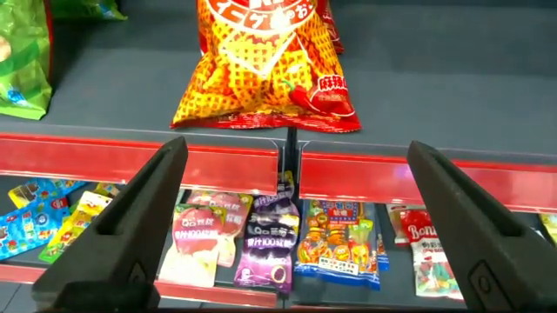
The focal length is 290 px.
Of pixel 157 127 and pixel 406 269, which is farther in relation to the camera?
pixel 406 269

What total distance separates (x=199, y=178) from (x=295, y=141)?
0.284ft

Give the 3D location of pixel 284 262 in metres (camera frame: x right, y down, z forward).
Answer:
(0.013, 0.192, 0.553)

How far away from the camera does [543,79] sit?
0.953 feet

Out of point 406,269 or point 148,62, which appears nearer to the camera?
point 148,62

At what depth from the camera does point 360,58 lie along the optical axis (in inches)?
12.37

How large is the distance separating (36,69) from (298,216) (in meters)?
0.49

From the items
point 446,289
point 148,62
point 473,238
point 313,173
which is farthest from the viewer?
point 446,289

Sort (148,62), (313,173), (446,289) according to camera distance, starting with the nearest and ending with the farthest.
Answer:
(313,173), (148,62), (446,289)

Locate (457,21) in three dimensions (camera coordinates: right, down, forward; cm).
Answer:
(23.6, -18.6, 37.2)

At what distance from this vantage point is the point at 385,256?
56.9 centimetres

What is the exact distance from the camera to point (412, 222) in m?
0.59

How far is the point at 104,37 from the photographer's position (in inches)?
13.55

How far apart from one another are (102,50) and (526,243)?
395mm

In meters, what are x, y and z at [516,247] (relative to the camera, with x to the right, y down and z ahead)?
(0.062, 0.022, 0.073)

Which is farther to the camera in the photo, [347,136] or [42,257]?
[42,257]

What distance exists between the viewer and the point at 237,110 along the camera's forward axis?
0.22m

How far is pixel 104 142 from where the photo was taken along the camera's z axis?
24.0 cm

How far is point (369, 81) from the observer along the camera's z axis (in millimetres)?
288

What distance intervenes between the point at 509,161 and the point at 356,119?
122 mm

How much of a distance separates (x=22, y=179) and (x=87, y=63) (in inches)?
21.81

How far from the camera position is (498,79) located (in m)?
0.29

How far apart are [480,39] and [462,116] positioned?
0.532 ft
